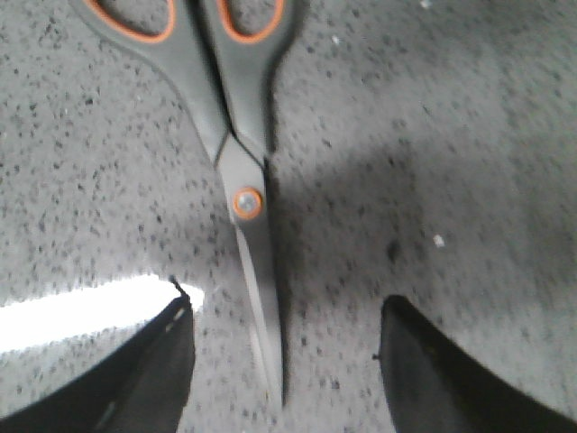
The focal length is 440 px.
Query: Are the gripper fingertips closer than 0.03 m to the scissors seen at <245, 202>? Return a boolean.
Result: False
